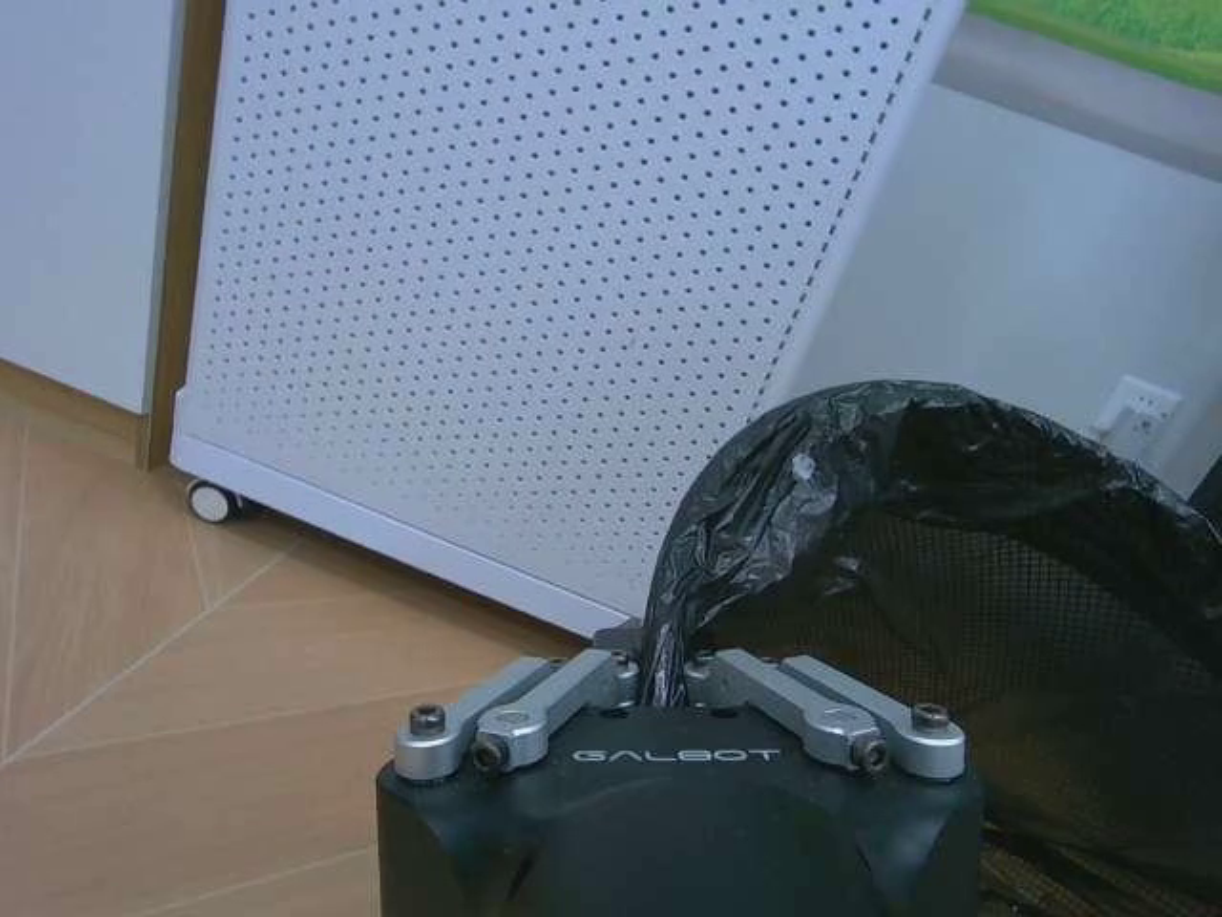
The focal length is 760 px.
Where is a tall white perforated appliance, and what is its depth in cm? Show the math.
Position in the image: (527, 243)
Opposite edges: (203, 245), (816, 322)
Size in the image = √((816 - 203)² + (322 - 245)²) = 618 px
True size ≈ 55.3 cm
Depth = focal length × true size / size in the image = 760 × 55.3 / 618 = 68.0 cm
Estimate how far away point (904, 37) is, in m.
0.523
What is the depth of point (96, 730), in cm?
54.8
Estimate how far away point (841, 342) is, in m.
1.112
